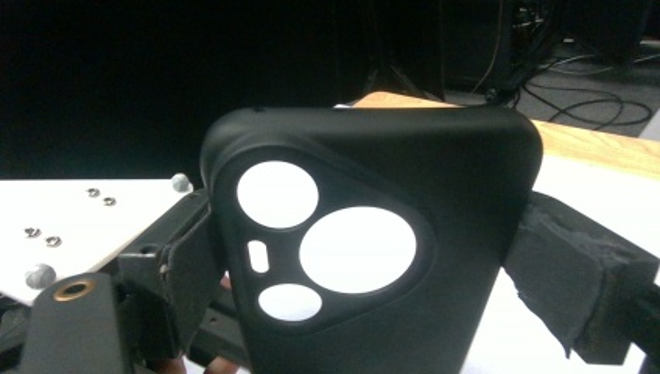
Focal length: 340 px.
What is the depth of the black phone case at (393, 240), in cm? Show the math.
True span ≈ 7.1 cm
Opposite edges: (223, 242), (511, 239)
Span in pixels = √((511 - 223)² + (242 - 239)²) = 288 px
Depth = focal length · true span / span in pixels = 340 · 7.1 / 288 = 8.4 cm
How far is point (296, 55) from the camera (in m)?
1.271
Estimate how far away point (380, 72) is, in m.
1.514
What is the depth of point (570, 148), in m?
0.413
